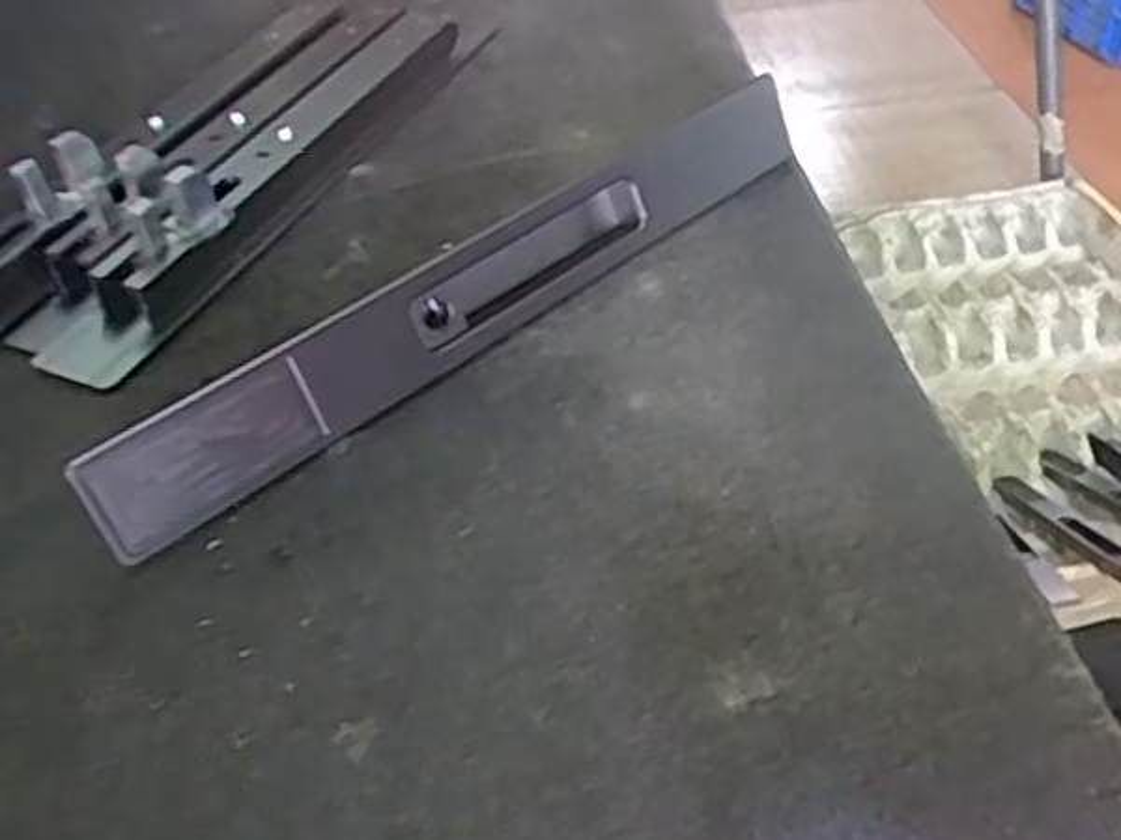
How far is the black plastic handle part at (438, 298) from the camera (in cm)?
29.1
